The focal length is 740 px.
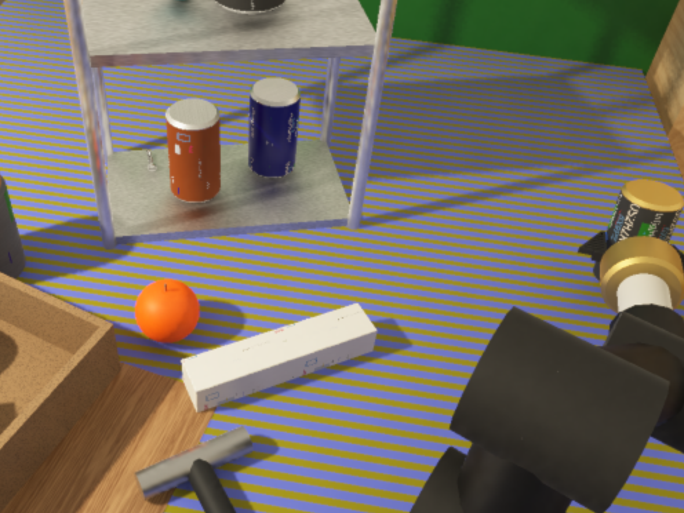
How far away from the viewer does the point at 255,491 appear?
68.9 cm

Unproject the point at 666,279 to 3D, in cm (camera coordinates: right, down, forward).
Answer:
(33.0, 2.3, 78.0)

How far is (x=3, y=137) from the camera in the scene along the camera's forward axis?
103.0cm

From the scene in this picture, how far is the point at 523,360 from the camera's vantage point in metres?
0.44

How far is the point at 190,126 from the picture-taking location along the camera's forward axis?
2.846ft

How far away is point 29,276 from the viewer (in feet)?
2.78

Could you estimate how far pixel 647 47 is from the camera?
1.33m

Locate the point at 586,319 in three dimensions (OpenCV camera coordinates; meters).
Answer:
(0.288, 0.074, 0.899)

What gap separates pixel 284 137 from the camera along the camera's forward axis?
0.96m

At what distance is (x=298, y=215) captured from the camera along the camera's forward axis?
0.96 metres

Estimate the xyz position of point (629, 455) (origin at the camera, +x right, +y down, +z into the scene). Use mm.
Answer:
(157, 109, 419)

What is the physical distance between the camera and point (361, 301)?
2.882ft
